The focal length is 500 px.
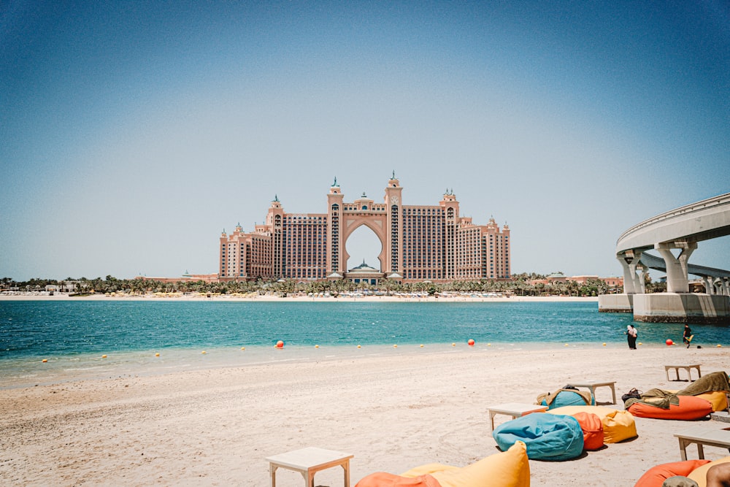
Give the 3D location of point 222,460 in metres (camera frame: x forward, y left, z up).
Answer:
(6.09, 1.76, -2.67)

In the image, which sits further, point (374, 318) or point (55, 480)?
point (374, 318)

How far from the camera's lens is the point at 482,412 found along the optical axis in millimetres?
8125

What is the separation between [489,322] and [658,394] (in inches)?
1562

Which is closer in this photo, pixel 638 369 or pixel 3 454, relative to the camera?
pixel 3 454

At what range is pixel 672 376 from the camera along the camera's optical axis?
39.6 feet

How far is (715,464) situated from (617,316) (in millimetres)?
56916

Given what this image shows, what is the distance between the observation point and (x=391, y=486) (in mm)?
3566

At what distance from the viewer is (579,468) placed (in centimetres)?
537

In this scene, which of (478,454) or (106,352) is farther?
(106,352)

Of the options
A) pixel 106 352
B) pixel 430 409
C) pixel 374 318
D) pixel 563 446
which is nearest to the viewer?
pixel 563 446

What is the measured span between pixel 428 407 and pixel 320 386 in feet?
12.2

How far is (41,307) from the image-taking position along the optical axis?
260 feet

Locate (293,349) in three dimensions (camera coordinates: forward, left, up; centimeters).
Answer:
(2297, 333, -491)

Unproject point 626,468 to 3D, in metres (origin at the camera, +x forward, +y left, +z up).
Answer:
(5.31, -2.81, -2.41)

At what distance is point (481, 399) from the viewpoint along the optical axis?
9367 mm

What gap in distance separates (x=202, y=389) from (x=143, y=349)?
44.3ft

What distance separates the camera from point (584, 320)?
4659 centimetres

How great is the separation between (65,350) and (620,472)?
24044mm

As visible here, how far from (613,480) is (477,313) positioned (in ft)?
197

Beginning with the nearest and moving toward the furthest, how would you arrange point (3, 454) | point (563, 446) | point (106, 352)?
point (563, 446), point (3, 454), point (106, 352)

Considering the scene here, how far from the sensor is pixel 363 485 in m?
3.69

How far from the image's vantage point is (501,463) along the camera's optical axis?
12.5 feet
